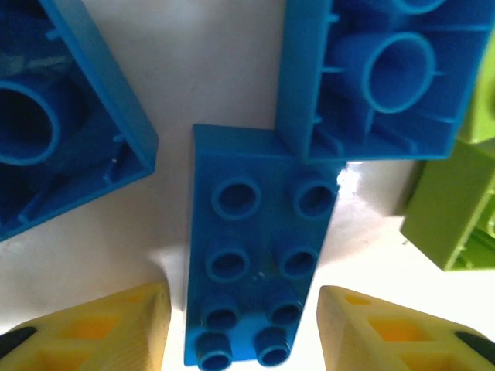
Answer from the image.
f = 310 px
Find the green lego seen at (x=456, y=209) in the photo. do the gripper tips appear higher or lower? Lower.
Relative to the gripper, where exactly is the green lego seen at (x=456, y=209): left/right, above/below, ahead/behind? Right: 5.3cm, then up: 3.4cm, then back: 0.3cm.
